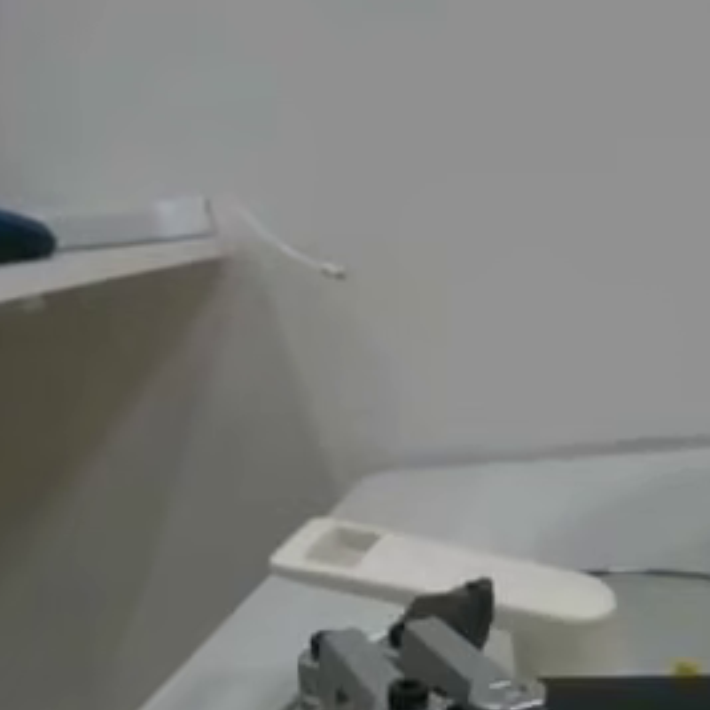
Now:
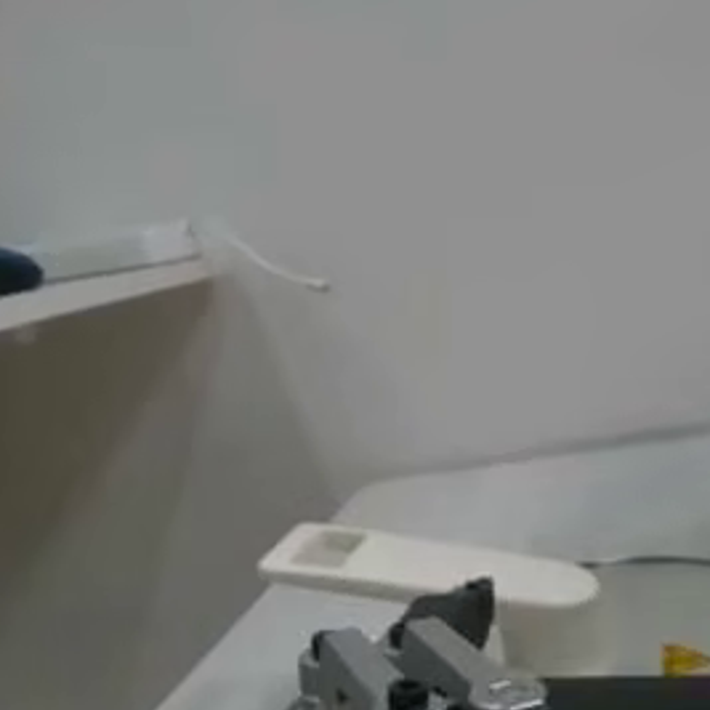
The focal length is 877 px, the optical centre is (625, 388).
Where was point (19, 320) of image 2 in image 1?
[30, 290]
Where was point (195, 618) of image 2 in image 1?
[185, 598]
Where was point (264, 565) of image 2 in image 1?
[275, 560]
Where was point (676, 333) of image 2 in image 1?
[691, 341]
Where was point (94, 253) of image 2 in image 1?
[107, 224]
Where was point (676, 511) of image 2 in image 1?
[685, 523]
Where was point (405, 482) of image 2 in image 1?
[408, 475]
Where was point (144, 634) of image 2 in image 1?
[133, 611]
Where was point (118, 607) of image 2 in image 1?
[107, 583]
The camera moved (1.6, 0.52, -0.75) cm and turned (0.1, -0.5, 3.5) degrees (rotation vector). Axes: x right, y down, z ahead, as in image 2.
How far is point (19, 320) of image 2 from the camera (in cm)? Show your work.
Same point in image 1: (30, 290)
Lens distortion: too large to triangulate
Estimated depth ~ 52.0 cm
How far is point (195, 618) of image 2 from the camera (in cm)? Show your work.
Same point in image 1: (185, 598)
Lens distortion: small
Corrected for the turn = (185, 598) rotated by (-0.1, 0.5, -3.5) degrees = (208, 625)
Parallax in x = 208 - 195 = 13 px
Pixels from centre = 208 - 625 = -417 px
Depth = (focal length * move right - pixels from centre * move ahead) / parallax = (877 * 1.6 - (-417) * (-0.75)) / 13 = (1403.2 - 312.75) / 13 = 1090.45 / 13 = 83.9 cm
